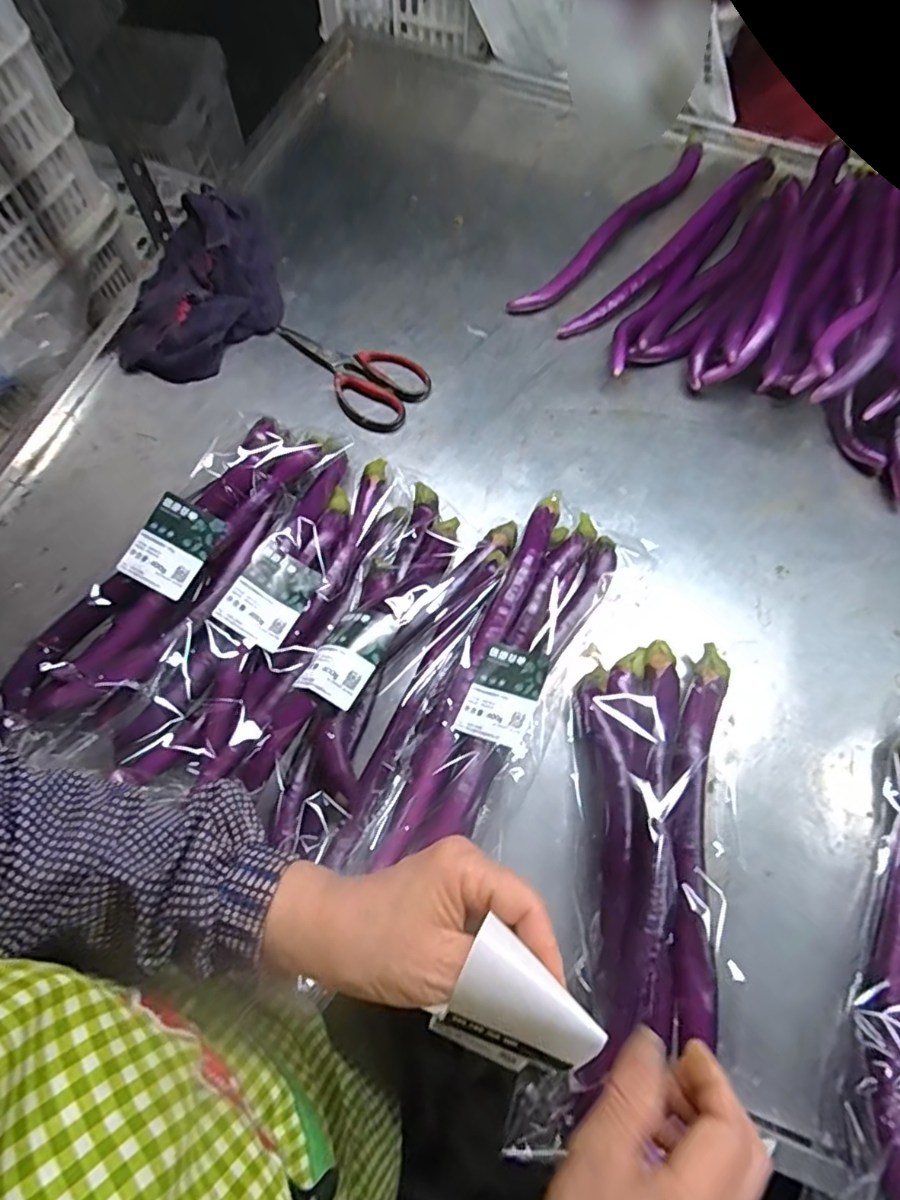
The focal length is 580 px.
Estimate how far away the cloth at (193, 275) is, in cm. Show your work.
Opposite edges: (255, 204), (169, 383)
Actual size ≈ 22.8 cm
Apparent size = √((255 - 169)² + (383 - 204)²) = 199 px
Depth = focal length · actual size / apparent size = 580 · 22.8 / 199 = 66.5 cm
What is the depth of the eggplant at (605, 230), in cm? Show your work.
Opposite edges: (515, 316), (702, 151)
Actual size ≈ 31.3 cm
Apparent size = √((702 - 515)² + (316 - 151)²) = 249 px
Depth = focal length · actual size / apparent size = 580 · 31.3 / 249 = 72.9 cm
